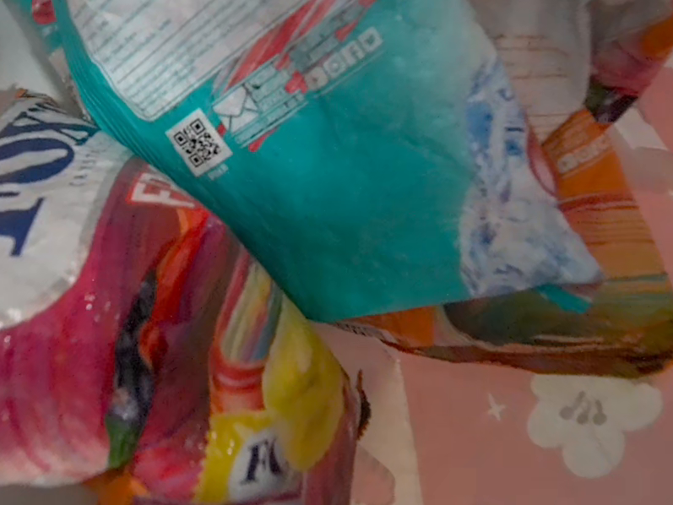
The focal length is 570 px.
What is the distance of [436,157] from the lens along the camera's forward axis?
11.3 cm

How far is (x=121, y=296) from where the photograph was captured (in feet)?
0.289

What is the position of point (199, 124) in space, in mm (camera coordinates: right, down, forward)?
(-27, -23, 106)

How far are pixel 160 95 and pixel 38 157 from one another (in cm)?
2.6

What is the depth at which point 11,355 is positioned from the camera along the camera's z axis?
8.1cm

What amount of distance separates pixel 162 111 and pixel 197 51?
1.3 cm

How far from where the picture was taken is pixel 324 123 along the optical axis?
10.9 cm

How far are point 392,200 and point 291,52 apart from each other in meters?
0.034

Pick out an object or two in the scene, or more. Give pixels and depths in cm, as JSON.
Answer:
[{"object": "teal-white packet", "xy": [257, 8], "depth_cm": 9.9}]

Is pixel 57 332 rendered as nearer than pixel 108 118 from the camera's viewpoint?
Yes

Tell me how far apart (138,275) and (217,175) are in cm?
2.9

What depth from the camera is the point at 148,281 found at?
9.1 centimetres

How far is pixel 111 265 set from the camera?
0.089 meters

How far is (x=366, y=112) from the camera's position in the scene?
108 millimetres

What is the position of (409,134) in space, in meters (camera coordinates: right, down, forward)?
(0.012, -0.021, 0.111)

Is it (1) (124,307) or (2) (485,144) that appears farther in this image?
(2) (485,144)

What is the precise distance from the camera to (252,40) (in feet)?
0.331
